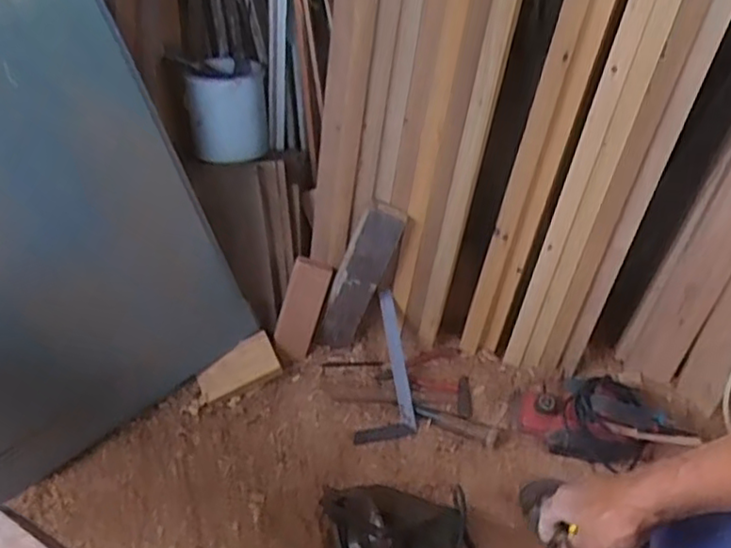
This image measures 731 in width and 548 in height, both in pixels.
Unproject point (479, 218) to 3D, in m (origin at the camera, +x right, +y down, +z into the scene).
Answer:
(0.271, -0.130, 1.572)

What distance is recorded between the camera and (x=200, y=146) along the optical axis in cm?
142.7

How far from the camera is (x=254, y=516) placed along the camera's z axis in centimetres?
123.4

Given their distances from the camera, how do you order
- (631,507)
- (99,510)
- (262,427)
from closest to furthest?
(631,507), (99,510), (262,427)

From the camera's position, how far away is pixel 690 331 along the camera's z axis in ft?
4.344

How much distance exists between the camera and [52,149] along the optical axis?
3.544 feet

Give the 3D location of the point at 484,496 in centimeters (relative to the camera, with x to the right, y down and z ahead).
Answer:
(23.2, 43.3, 129.3)

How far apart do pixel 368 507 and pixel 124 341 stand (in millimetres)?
559

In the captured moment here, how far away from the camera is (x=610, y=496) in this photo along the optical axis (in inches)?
22.77

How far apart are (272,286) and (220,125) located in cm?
35.3

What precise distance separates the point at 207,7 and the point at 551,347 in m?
1.015

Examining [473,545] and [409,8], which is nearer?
[409,8]

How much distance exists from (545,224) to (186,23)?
2.713 ft

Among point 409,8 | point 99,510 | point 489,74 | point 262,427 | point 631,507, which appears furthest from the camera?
point 262,427

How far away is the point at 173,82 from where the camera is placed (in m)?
1.338

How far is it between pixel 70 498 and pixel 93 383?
20.9 cm

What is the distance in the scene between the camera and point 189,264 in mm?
1281

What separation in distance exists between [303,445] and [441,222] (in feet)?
1.734

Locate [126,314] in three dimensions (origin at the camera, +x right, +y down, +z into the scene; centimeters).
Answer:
(-45.2, 7.6, 125.8)

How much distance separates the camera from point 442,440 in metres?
1.350

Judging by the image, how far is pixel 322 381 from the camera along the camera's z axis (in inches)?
55.00

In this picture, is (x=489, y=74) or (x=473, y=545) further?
(x=473, y=545)

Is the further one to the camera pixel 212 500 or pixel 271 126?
pixel 271 126
